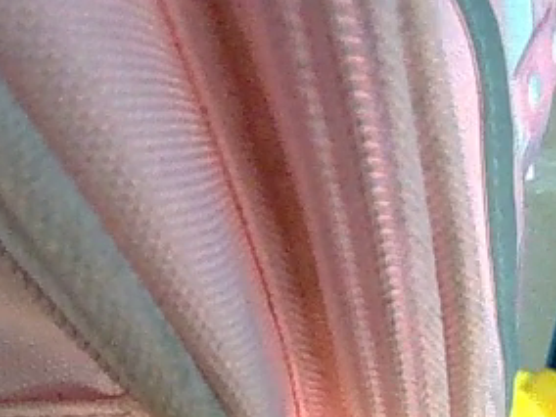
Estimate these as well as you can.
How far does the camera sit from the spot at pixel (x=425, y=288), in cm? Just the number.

7.9

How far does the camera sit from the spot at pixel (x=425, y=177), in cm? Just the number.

7.5

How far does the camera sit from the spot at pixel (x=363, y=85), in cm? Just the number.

6.7

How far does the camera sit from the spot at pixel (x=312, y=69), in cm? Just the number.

6.6

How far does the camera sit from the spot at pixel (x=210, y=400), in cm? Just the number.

6.1

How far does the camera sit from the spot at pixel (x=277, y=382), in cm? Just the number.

7.3

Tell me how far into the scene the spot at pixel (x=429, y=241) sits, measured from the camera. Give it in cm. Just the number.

7.8

